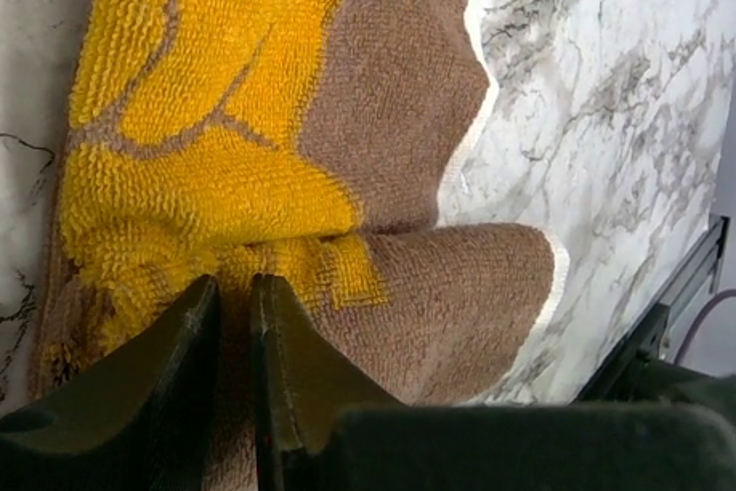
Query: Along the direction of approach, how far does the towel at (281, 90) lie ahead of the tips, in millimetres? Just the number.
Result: 37
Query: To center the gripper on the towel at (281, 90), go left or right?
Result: right
